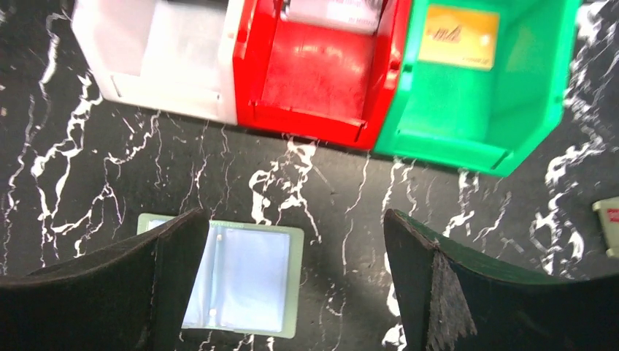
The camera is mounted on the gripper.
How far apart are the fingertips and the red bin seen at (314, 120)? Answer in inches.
~5.2 inches
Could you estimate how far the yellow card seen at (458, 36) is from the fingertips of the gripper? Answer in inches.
~10.5 inches
